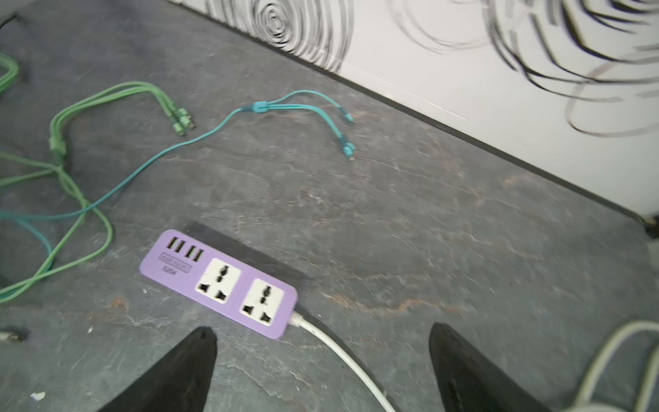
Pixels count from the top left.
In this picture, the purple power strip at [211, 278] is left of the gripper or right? Left.
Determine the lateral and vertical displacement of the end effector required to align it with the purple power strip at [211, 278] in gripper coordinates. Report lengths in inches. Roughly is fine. 4 in to the left, then 3 in down.
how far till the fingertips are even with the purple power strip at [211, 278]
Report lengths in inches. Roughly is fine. Around 5 in.
